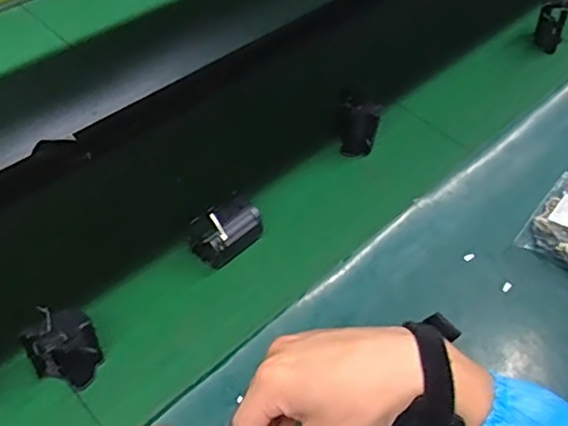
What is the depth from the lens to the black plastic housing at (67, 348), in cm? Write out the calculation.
Edge pixels: (22, 347), (101, 347)
True size across the line of sight ≈ 6.7 cm
Size in pixels = 101 − 22 = 79 px
Focal length ≈ 610 px
Depth = focal length × true size ÷ size in pixels = 610 × 6.7 ÷ 79 = 51.7 cm
